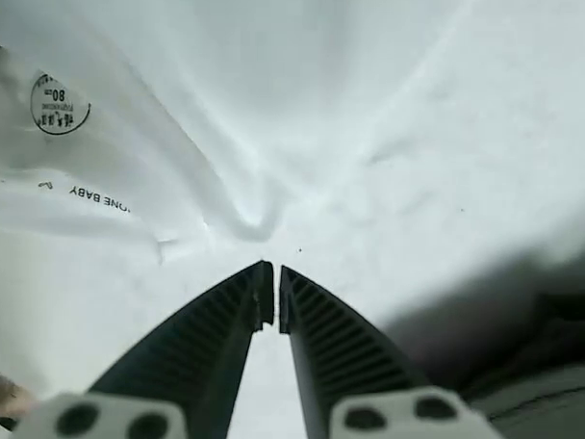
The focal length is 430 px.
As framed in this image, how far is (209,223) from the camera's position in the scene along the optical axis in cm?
18.6

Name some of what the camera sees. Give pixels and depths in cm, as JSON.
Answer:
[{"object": "label", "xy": [62, 105], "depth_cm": 16.6}]

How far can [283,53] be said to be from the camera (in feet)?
0.505

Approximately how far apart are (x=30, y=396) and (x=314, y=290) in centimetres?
20.6

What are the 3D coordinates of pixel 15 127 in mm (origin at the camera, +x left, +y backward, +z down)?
(108, -171, -36)

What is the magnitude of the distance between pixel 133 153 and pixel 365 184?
0.307ft

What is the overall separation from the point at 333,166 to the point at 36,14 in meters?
0.119

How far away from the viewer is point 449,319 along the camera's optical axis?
0.203 metres

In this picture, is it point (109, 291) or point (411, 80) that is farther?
point (109, 291)

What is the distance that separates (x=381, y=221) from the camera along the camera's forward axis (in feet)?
0.598

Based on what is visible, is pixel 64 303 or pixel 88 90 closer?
pixel 88 90

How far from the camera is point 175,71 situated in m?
0.159

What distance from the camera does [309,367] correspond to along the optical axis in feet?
0.307

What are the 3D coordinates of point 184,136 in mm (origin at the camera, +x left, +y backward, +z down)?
(42, -169, -32)

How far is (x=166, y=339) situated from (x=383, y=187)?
0.108 m

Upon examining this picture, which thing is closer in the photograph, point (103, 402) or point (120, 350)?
point (103, 402)

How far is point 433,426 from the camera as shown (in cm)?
7.1

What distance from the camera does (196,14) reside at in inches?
5.89
